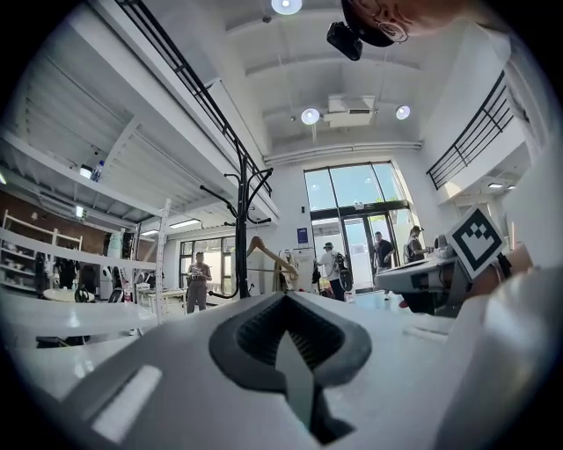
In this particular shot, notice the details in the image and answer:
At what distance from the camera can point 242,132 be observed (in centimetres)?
290.0

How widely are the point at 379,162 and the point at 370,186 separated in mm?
1231

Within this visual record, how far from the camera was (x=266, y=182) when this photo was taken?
3.93 meters

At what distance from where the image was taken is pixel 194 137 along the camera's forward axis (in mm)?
1101

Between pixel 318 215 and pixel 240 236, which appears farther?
pixel 318 215

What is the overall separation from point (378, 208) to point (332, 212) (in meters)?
1.52

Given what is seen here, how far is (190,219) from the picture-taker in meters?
2.93

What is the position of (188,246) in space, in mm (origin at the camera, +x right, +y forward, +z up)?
(-3625, 4510, -858)

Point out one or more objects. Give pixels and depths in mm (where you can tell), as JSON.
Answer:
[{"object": "rack", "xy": [242, 228], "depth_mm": 551}, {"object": "hanger", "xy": [265, 256]}]

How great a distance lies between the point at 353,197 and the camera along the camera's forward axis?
384.6 cm

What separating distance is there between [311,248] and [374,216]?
7.281 ft

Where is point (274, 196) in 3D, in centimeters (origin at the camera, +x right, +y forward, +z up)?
(-22.8, 421.4, 91.1)

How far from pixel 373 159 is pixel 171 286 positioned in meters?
8.74

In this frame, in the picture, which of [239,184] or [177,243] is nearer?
[239,184]

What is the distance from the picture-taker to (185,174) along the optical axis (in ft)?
5.81

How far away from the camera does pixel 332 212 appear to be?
3.87m

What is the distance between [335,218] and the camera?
3838mm

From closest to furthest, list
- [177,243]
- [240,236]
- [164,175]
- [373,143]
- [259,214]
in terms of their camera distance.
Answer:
1. [240,236]
2. [164,175]
3. [259,214]
4. [373,143]
5. [177,243]
